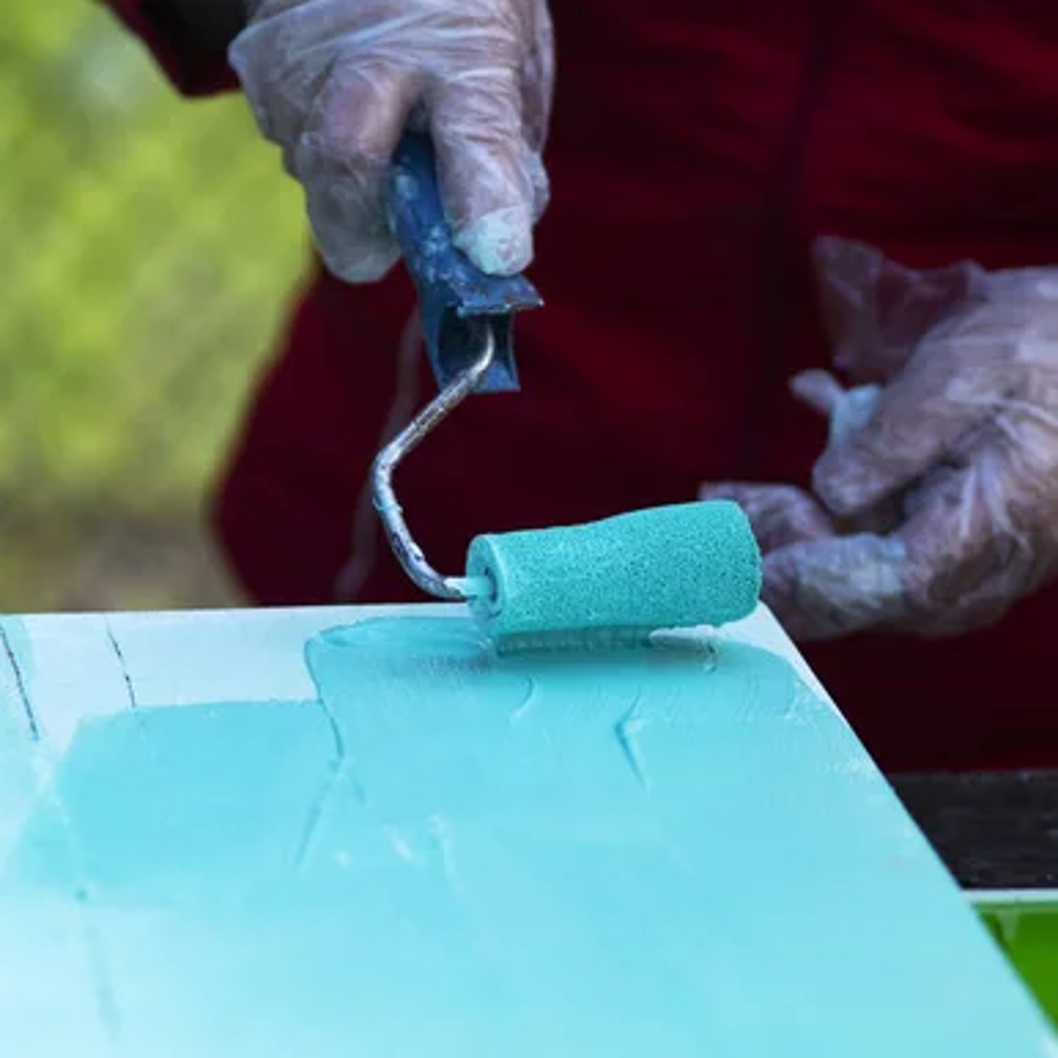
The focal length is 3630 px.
Out of the foam roller cover and pixel column 930, row 527, which is closer in? foam roller cover
How far apart are the roller handle near column 450, row 275 and the paint roller near column 560, row 557 in real space, point to point, in feet? Digits only. 0.4
checking depth order, pixel column 618, row 1 or the paint roller nearer the camera? paint roller
I'd like to know which is nearer the camera: the roller handle or pixel column 957, row 179. roller handle
Say the depth of pixel column 557, row 264. I need it in feet. Digits only. 5.5
